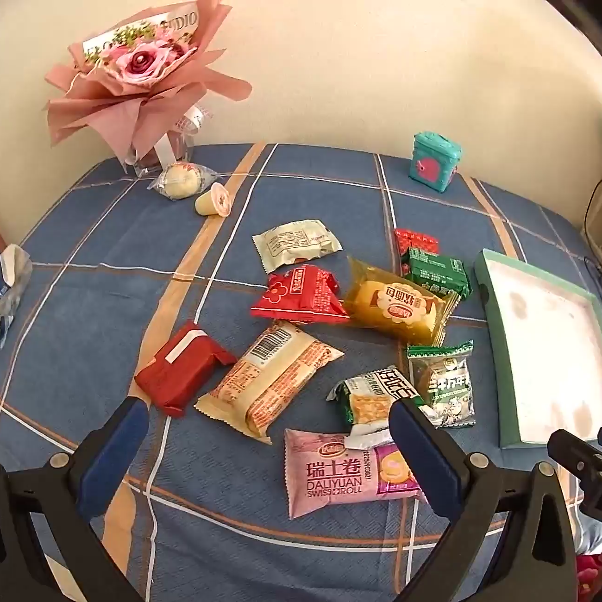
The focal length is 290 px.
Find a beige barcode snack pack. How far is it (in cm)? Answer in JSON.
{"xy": [285, 356], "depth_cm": 20.6}
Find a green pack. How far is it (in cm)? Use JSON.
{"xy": [442, 274], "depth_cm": 23.6}
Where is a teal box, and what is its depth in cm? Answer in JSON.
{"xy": [436, 155], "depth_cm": 34.5}
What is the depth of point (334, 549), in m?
0.148
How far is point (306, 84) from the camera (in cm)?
41.4
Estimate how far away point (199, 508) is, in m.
0.170
